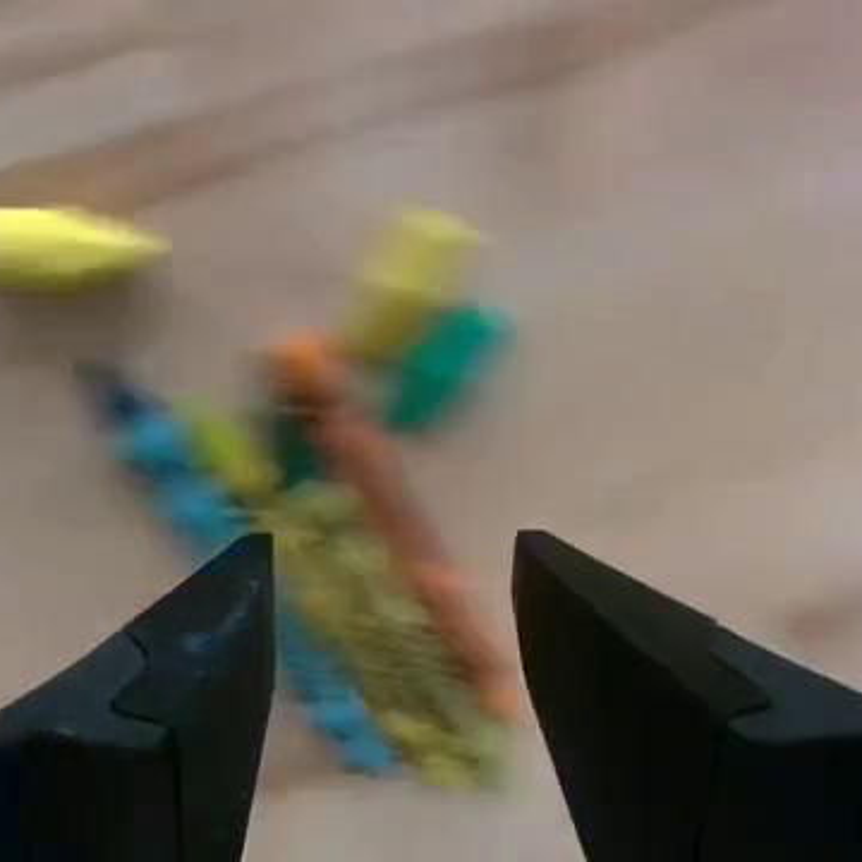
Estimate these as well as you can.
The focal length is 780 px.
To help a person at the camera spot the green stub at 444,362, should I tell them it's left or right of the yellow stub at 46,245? right
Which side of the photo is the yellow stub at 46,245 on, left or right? left
